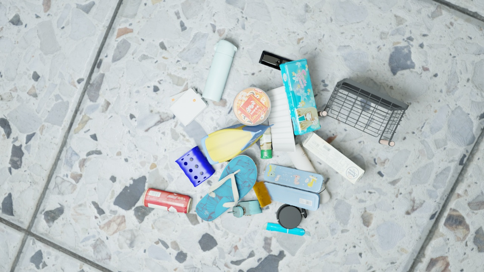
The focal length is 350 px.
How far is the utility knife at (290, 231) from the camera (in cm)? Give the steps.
Edge pixels: (263, 225), (309, 232)
True size parallel to the image plane ≈ 16.5 cm
Apparent size = √((309 - 263)² + (232 - 225)²) = 47 px
Depth = focal length × true size / apparent size = 350 × 16.5 / 47 = 122.9 cm
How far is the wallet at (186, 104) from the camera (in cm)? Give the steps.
Edge pixels: (174, 115), (199, 93)
True size parallel to the image plane ≈ 11.7 cm
Apparent size = √((199 - 174)² + (115 - 93)²) = 33 px
Depth = focal length × true size / apparent size = 350 × 11.7 / 33 = 124.1 cm
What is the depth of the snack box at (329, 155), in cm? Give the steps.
Edge pixels: (306, 138), (360, 177)
True size parallel to the image plane ≈ 22.2 cm
Apparent size = √((360 - 306)² + (177 - 138)²) = 67 px
Depth = focal length × true size / apparent size = 350 × 22.2 / 67 = 116.0 cm
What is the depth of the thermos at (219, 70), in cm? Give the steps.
Edge pixels: (228, 41), (209, 99)
True size parallel to the image plane ≈ 21.3 cm
Apparent size = √((228 - 209)² + (99 - 41)²) = 61 px
Depth = focal length × true size / apparent size = 350 × 21.3 / 61 = 122.2 cm
